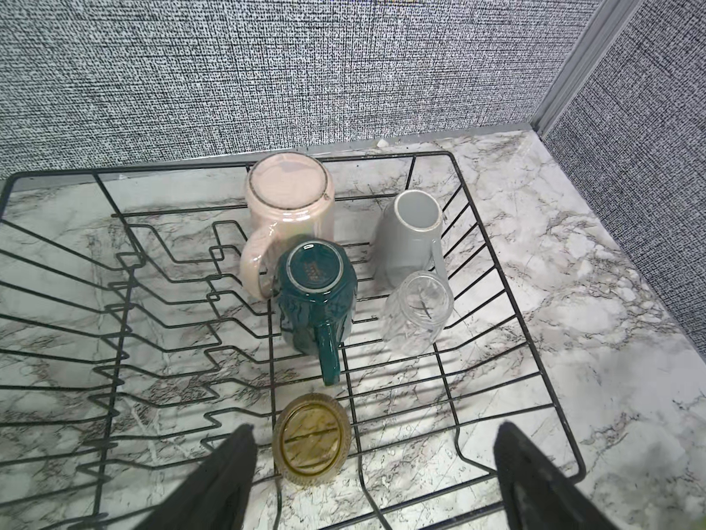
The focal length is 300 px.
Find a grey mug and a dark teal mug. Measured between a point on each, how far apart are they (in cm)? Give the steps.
Grey mug: pixel (408, 234), depth ≈ 29.7 cm
Dark teal mug: pixel (317, 278), depth ≈ 24.2 cm
Difference across the image ≈ 9.1 cm
Depth difference = 29.7 - 24.2 = 5.5 cm
Total distance = √(difference across the image² + depth difference²) = √(9.1² + 5.5²) = 10.6 cm
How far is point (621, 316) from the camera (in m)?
0.442
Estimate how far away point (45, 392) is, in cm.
29.6
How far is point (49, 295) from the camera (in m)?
0.336
